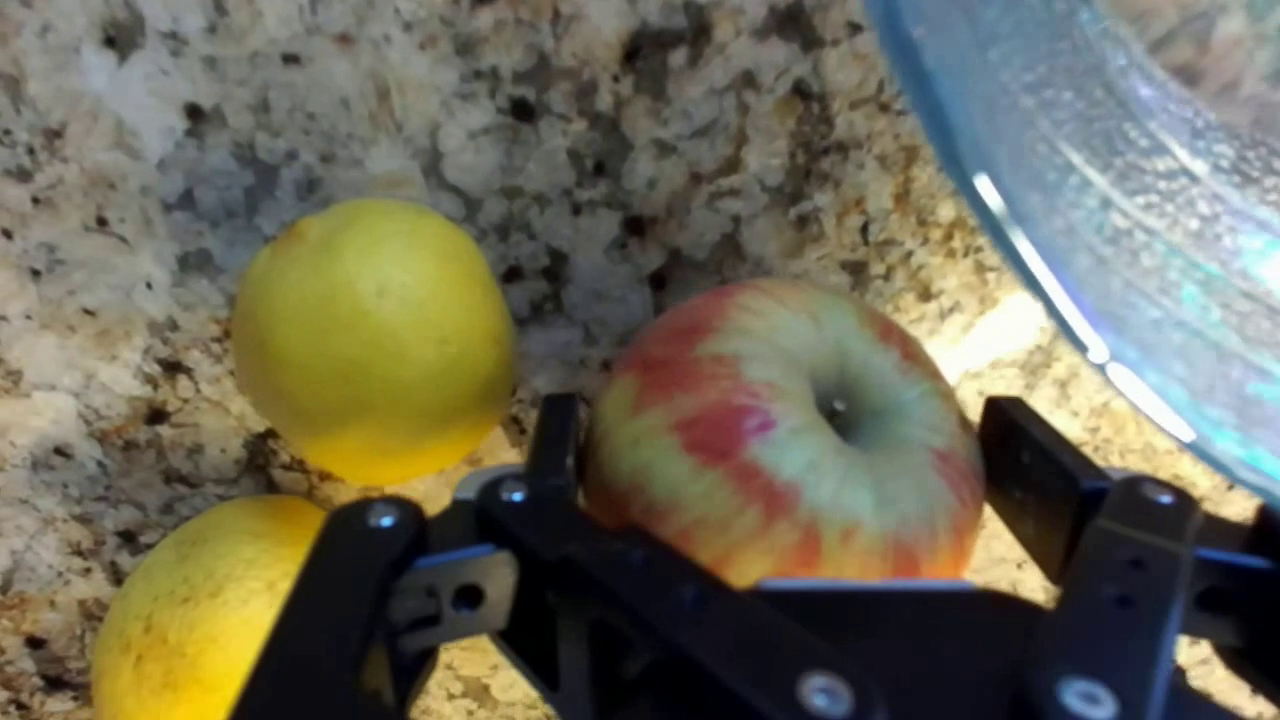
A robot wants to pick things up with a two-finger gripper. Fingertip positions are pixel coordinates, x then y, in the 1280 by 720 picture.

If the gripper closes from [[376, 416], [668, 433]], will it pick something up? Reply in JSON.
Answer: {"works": false, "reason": "finger_hits_object"}

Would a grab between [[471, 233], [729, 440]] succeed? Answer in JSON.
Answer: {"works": false, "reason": "finger_hits_object"}

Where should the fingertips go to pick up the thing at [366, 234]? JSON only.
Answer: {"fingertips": [[228, 205], [539, 437]]}

